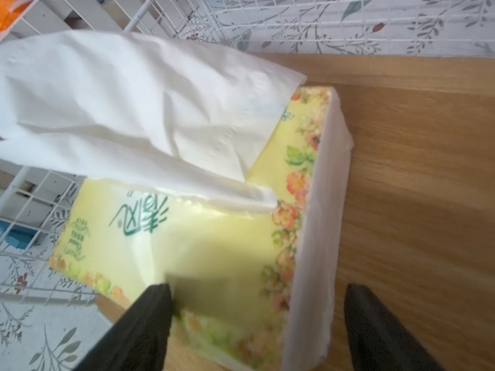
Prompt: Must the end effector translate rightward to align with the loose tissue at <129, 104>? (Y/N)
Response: N.

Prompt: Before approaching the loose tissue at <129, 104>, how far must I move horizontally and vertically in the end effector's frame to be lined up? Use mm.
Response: Left 51 mm, then up 53 mm.

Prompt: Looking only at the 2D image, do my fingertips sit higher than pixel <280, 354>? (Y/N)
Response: Y.

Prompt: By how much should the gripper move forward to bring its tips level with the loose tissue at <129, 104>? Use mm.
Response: Approximately 40 mm.

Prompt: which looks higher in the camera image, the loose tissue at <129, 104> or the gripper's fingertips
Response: The loose tissue at <129, 104>.

